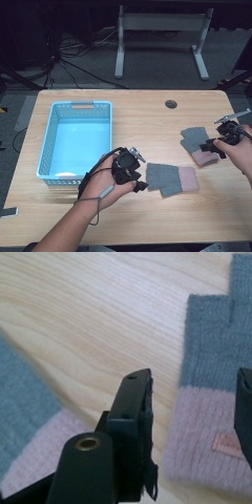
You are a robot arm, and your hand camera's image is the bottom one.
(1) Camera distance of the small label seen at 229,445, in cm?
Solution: 15.0 cm
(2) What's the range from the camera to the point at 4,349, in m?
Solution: 0.217 m
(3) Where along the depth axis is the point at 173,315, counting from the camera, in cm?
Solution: 19.9 cm
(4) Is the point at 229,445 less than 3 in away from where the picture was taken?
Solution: no
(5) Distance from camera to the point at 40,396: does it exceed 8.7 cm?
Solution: yes
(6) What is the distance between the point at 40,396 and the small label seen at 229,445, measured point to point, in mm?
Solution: 119 mm
